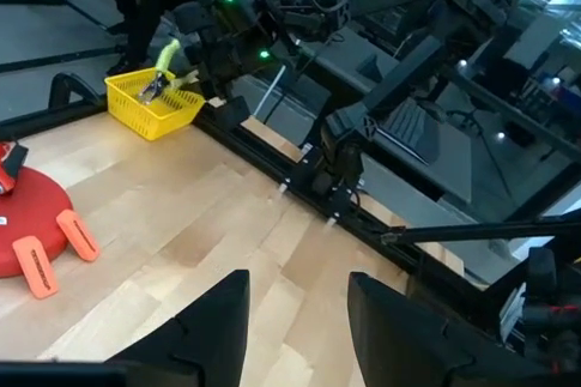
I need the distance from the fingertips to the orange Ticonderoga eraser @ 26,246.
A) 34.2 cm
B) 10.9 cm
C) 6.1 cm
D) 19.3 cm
A) 34.2 cm
